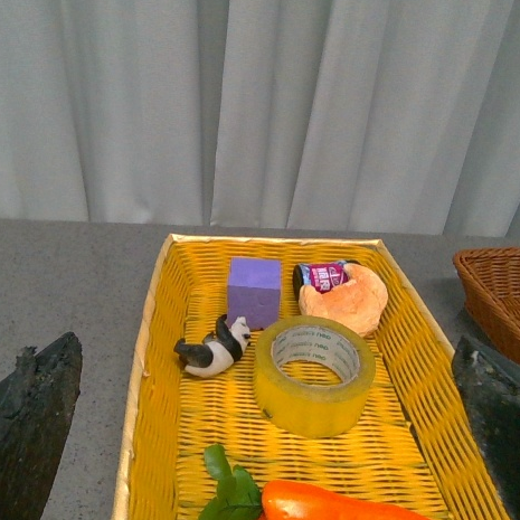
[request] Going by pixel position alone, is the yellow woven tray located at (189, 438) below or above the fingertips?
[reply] below
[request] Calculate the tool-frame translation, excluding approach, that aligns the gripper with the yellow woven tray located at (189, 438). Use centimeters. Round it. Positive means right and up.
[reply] (-4, -25)
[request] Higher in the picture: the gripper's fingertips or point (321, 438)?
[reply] the gripper's fingertips
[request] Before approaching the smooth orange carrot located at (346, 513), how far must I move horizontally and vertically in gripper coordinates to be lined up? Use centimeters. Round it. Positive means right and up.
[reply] (8, -24)
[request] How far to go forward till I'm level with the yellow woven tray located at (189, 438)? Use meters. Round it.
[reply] 0.18
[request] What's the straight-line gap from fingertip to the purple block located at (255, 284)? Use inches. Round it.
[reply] 15
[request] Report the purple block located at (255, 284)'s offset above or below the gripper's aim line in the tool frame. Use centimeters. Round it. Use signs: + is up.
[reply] -19
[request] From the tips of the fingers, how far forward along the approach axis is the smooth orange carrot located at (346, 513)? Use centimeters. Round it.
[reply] 10
